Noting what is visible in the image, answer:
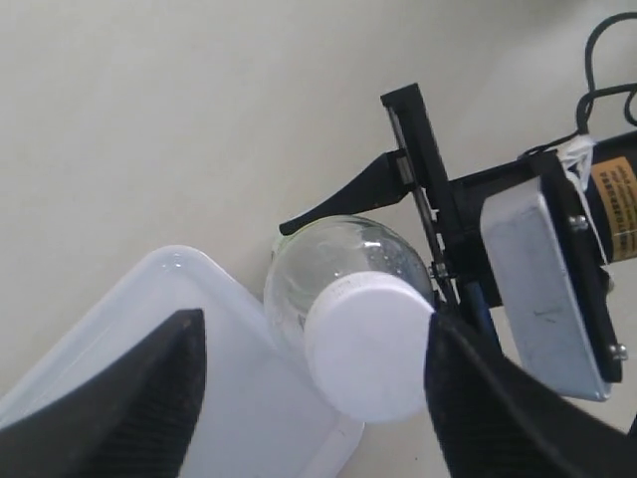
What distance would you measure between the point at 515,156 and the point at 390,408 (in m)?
0.334

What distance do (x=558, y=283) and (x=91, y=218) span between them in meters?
0.293

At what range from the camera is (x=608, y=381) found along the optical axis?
0.157 metres

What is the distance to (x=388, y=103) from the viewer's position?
23.9cm

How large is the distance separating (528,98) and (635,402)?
0.869ft

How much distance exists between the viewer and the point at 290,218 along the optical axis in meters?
0.363

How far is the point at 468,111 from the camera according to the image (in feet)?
1.353

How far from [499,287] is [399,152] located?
94 millimetres

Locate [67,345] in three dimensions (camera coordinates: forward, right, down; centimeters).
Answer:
(31.6, -15.9, 8.2)

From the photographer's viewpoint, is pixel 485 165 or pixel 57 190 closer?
pixel 57 190

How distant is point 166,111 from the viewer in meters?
0.360

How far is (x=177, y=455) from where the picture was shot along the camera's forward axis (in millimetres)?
101

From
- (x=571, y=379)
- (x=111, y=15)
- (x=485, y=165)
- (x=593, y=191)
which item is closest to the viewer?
(x=571, y=379)

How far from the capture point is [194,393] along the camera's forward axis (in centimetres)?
10.9

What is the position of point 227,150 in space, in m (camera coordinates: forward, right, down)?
(0.364, -0.066, -0.049)

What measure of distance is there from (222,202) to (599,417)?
1.109 ft

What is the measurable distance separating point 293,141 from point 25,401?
9.67 inches

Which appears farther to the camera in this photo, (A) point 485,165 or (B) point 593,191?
(A) point 485,165

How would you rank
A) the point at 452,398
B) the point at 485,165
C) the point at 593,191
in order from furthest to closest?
the point at 485,165, the point at 593,191, the point at 452,398

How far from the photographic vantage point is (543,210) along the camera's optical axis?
0.500 feet

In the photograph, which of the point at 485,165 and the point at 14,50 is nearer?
the point at 14,50

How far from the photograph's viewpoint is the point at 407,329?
0.431 feet

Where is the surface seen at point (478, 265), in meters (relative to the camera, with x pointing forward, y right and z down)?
(0.212, 0.070, 0.021)
